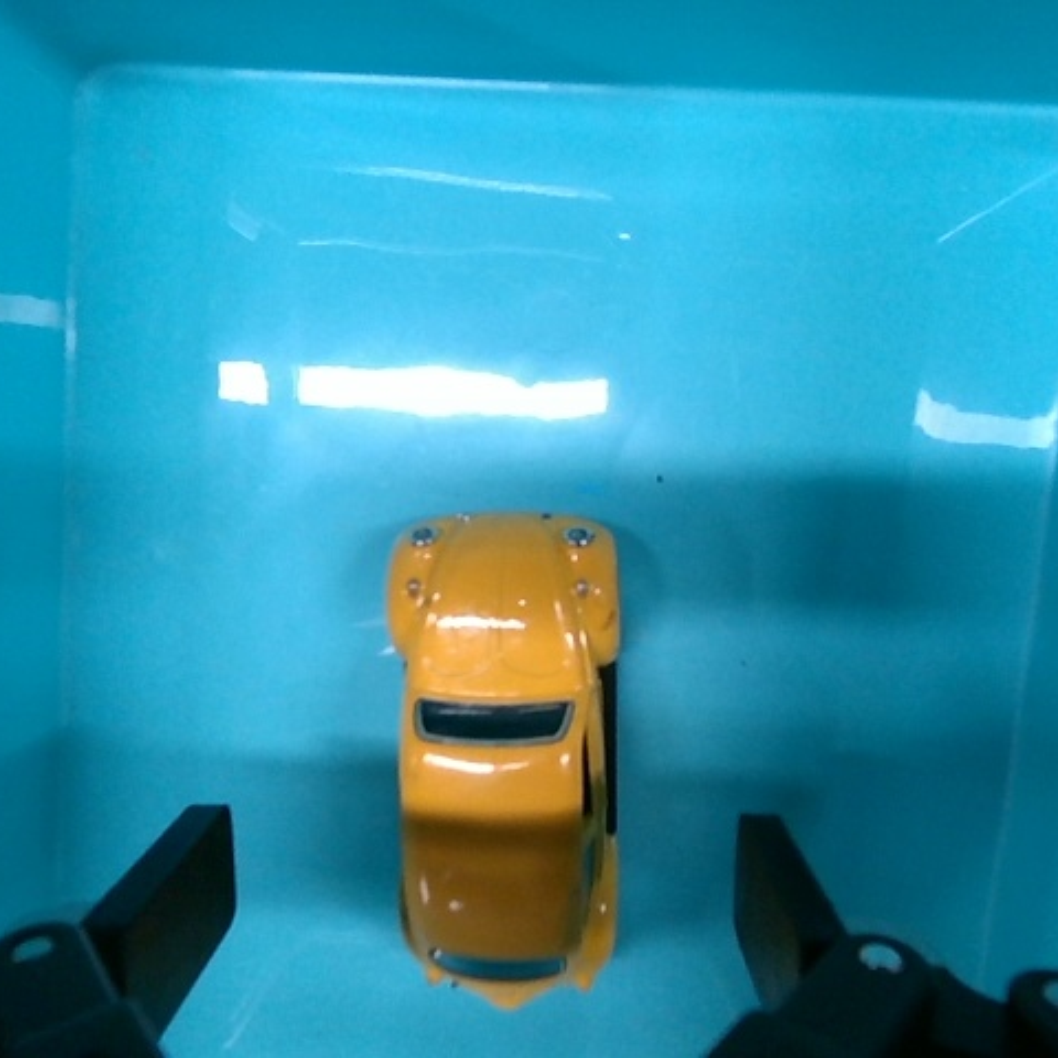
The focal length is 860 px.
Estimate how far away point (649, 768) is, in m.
0.196
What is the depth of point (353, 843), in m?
0.202
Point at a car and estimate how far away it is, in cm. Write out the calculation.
Position in the image: (501, 600)
Edge pixels: (499, 513), (520, 1004)
Size in pixels = sqrt((520 - 499)**2 + (1004 - 513)**2) = 491 px
Real size ~ 10.2 cm
Depth = focal length * real size / size in pixels = 860 * 10.2 / 491 = 17.9 cm
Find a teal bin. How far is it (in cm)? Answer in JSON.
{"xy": [838, 298], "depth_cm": 18.1}
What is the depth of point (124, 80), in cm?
18.4
